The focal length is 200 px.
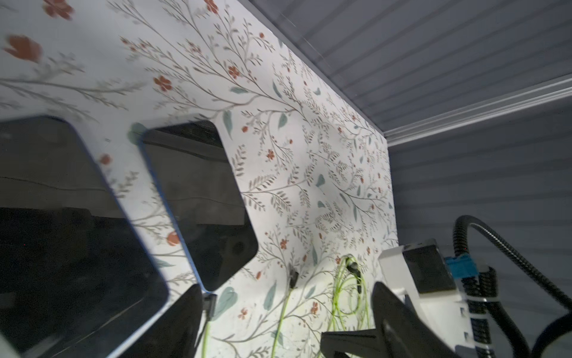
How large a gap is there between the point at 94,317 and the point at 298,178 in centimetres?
24.2

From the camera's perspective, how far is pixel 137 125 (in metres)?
0.167

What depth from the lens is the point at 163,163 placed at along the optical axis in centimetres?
16.9

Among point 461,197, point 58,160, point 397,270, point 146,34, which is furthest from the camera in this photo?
point 461,197

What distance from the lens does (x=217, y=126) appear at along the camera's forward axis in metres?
0.221

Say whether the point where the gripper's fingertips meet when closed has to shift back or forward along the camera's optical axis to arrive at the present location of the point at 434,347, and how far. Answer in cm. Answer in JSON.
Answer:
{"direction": "back", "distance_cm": 3.5}

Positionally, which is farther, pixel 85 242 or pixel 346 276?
pixel 346 276

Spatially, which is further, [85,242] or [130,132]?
[130,132]

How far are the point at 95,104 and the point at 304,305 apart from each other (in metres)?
0.298

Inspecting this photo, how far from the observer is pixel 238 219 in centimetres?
21.3

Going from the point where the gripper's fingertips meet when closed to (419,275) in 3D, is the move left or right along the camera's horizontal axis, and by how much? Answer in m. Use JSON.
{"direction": "right", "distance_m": 0.101}

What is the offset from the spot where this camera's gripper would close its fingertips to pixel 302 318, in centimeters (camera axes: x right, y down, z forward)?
(2.3, 12.3, 17.2)

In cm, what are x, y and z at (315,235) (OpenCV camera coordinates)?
(4.7, 8.3, 31.6)

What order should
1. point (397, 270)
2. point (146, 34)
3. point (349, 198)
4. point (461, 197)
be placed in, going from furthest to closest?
point (461, 197) → point (349, 198) → point (146, 34) → point (397, 270)

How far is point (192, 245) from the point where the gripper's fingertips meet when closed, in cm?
11.5

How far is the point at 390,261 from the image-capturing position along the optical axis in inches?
6.46

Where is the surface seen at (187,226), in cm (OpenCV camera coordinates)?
(-8.6, 3.9, 17.6)

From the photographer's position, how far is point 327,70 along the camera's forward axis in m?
0.450

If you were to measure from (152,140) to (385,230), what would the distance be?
1.795 ft

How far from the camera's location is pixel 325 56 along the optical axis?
41.8 cm

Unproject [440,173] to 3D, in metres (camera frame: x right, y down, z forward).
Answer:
(0.460, -0.015, 0.595)

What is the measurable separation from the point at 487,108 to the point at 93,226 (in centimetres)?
80.0

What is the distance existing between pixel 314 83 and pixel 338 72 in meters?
0.107

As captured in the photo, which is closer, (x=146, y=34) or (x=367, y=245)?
(x=146, y=34)

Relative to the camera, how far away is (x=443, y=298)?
0.143 m

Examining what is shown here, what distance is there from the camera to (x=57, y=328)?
0.119 metres

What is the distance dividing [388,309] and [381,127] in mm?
680
